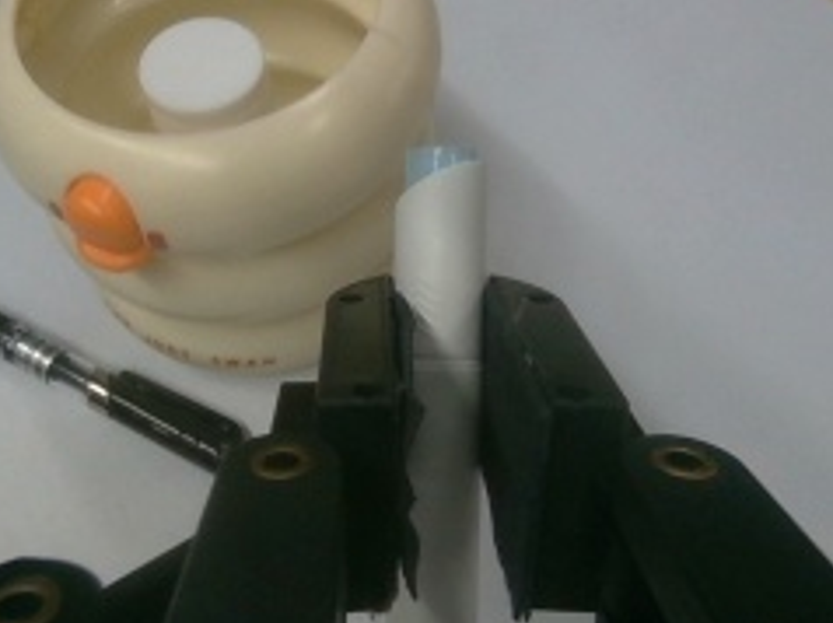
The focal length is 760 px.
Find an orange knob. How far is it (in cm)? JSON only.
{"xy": [113, 246], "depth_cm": 15.0}
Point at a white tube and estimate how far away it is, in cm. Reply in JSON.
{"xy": [439, 211], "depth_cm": 9.4}
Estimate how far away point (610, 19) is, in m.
0.288
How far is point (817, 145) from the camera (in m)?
0.257
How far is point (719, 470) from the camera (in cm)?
6.9
